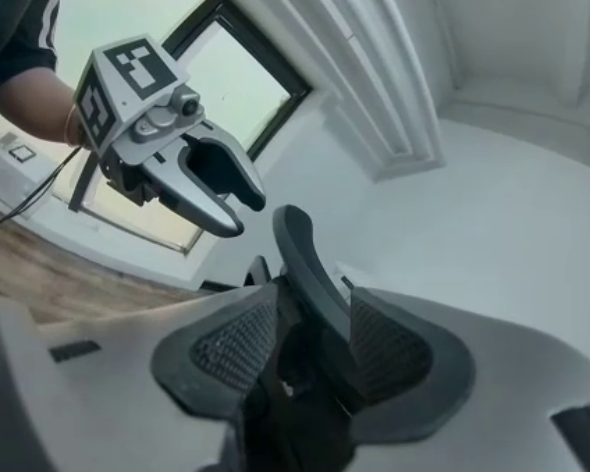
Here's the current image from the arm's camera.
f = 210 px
- Depth of point x=359, y=230 from the viewer?
- around 1.93m
- Depth of point x=498, y=105 from the viewer?
- around 1.27m
- Depth of point x=235, y=9 from the viewer?
- around 0.82m
- Depth of point x=349, y=181 from the viewer?
- around 1.83m
- Depth of point x=166, y=304 from the viewer?
- around 1.33m
